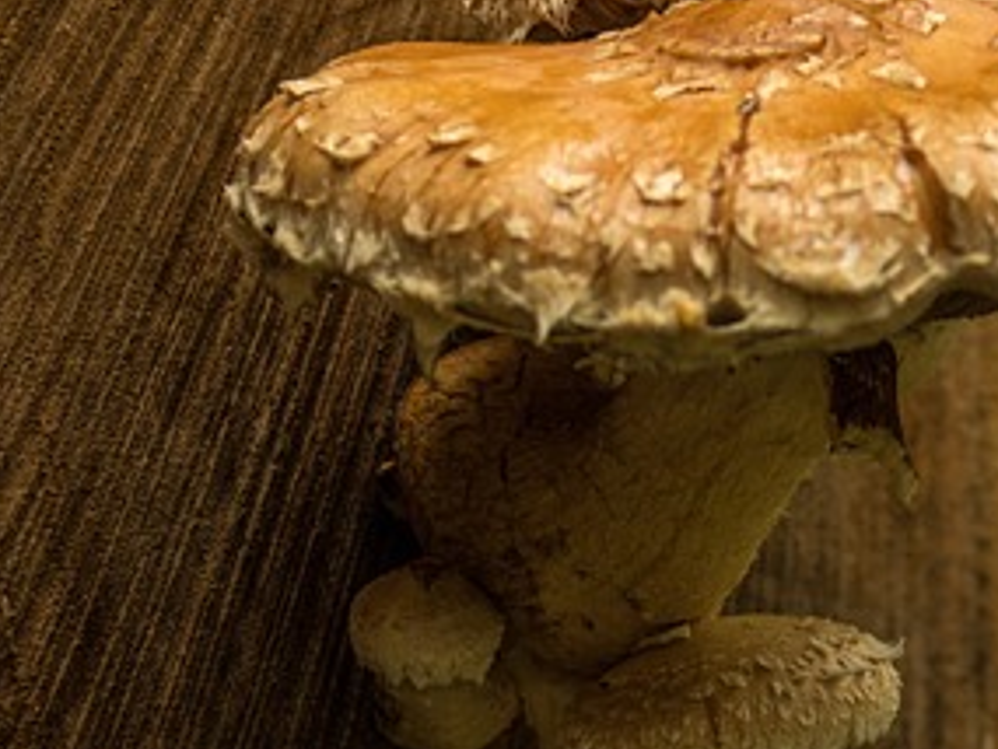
What's the distance to the pale tan cap at x=828, y=155 from the camera position, in centimetres? Just the number. 28.2
How far are the pale tan cap at x=828, y=155 and the mushroom stem at x=604, y=488 from each other, in centimetres? Just the number. 7.2
will need to grip the mushroom stem at x=604, y=488, how wide is it
Report lengths in centimetres. Just the number. 3.2
